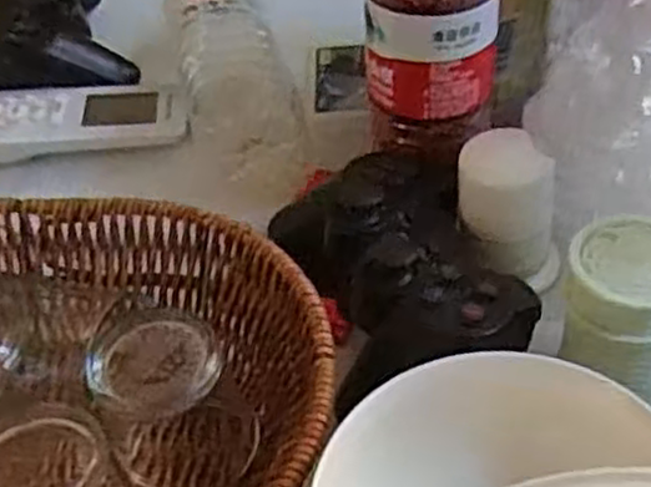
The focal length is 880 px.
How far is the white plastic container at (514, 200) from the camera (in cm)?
40.4
